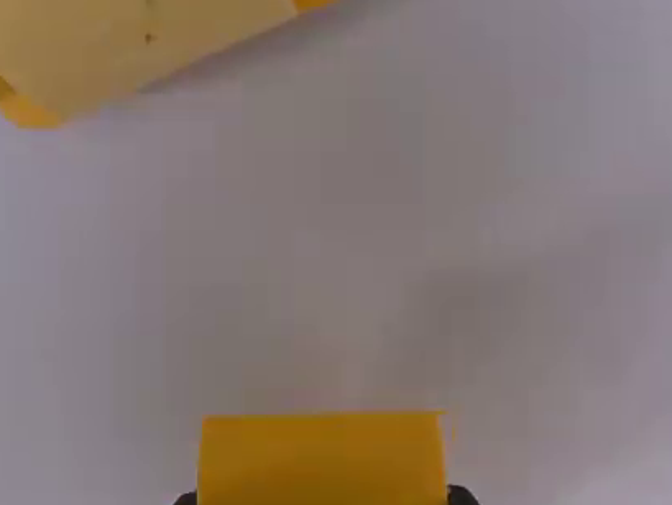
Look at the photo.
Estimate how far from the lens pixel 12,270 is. Roughly 0.112m.
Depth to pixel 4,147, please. About 0.104m.
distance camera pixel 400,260 Looks like 0.115m.
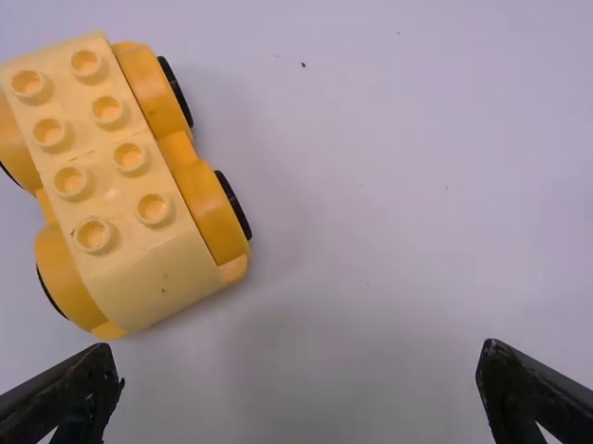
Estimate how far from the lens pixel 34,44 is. Roughly 0.150m.
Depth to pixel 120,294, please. About 0.097m.
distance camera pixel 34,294 Looks like 0.127m.
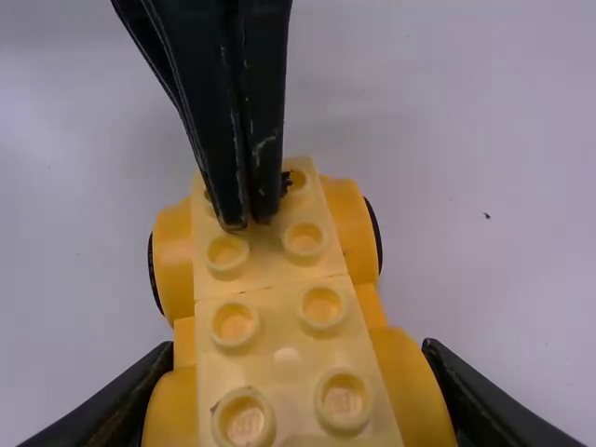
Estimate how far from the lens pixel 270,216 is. Roughly 0.073m.
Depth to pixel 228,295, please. About 0.071m.
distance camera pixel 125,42 Looks like 0.220m.
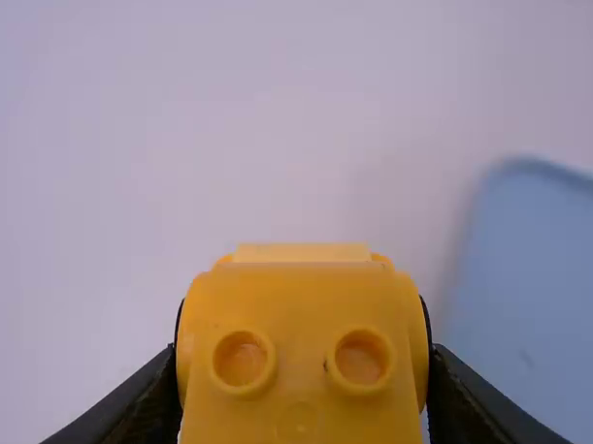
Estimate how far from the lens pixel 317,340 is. Roughly 0.071m.
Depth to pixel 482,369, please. About 0.188m.
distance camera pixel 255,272 Looks like 0.079m.
